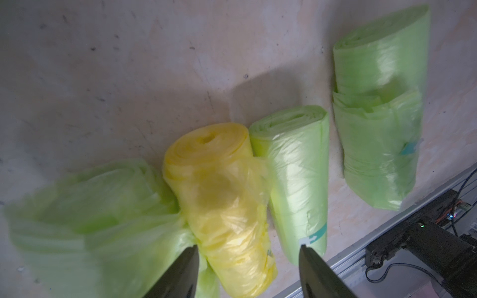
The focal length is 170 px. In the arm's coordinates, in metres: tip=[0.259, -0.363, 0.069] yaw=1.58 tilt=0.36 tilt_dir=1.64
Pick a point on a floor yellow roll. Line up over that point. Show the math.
Floor yellow roll: at (224, 201)
Spot straight below the gripper: (241, 244)
Offset right in the image ≈ -0.007 m
Offset up in the image ≈ 0.028 m
Image right, in the arm's axes = (cos(yaw), sin(yaw)) = (cos(1.58), sin(1.58)) = (-0.009, 1.000)
Image up, in the arm's axes = (-sin(yaw), cos(yaw)) = (-1.000, -0.009)
Move = offset right × image right + offset up × image up = -0.007 × (-0.009, 1.000) + 0.028 × (-1.000, -0.009) = (-0.028, -0.007) m
New position = tip + move = (0.259, -0.363) + (-0.028, -0.007) = (0.231, -0.370) m
Distance to move = √((-0.028)² + (-0.007)²) = 0.029 m
Lined up already (within 0.02 m)? 0.029 ≥ 0.02, so no
